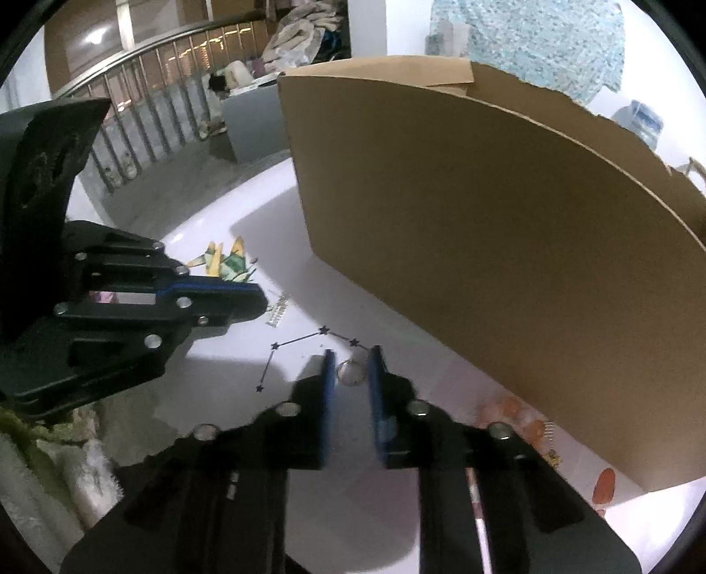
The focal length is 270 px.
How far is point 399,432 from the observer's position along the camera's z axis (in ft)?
0.235

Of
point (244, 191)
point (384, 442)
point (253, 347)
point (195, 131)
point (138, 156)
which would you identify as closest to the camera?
point (384, 442)

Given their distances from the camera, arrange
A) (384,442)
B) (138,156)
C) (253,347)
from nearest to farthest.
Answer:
(384,442), (253,347), (138,156)

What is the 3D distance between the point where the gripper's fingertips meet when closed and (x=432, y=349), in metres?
0.040

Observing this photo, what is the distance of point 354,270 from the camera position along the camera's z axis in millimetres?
145

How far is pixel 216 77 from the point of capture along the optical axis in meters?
1.201

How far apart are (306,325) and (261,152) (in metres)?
1.469

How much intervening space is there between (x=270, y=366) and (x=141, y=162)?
2474mm

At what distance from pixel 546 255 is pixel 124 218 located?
1888mm

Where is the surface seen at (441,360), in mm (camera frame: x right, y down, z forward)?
(44, 34, 123)

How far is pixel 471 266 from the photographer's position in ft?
0.270

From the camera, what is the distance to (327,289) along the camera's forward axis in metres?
0.154

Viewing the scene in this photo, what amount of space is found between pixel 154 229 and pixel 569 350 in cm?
148.4

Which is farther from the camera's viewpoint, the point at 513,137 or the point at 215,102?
the point at 215,102

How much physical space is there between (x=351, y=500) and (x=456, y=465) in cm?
6.3

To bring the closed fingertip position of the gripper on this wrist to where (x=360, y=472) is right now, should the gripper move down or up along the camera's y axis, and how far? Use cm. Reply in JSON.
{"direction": "down", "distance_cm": 4.0}

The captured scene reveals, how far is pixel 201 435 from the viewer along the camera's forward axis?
0.213 ft

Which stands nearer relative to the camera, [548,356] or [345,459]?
[548,356]

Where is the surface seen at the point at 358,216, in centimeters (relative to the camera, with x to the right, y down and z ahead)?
(0.4, -3.1, 11.1)

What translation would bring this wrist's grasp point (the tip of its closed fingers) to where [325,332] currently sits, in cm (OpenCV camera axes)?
(-1.4, -1.5, 0.9)

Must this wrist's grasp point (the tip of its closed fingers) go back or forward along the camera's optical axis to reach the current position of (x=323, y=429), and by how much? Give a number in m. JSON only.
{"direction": "back", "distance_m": 0.058}

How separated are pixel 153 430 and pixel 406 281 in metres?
0.156

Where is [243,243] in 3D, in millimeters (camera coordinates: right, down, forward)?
(-76, -34, 182)

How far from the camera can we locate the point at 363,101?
0.067 metres

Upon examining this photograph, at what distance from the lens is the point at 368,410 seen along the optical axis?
0.370ft

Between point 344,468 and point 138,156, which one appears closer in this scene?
point 344,468

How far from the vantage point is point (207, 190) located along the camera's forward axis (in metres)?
1.204
